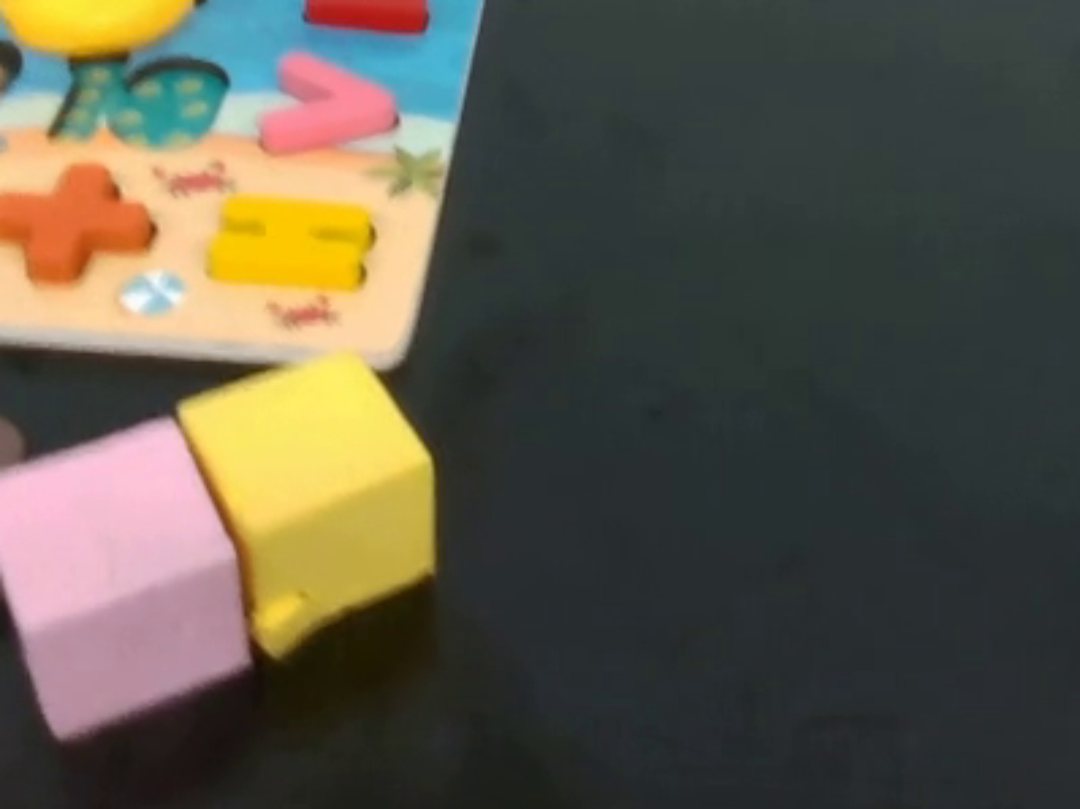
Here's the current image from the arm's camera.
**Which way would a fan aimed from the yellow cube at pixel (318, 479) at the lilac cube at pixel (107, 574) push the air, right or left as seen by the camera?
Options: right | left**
left

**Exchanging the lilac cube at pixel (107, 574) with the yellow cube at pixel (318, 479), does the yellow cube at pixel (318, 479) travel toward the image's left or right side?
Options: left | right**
left

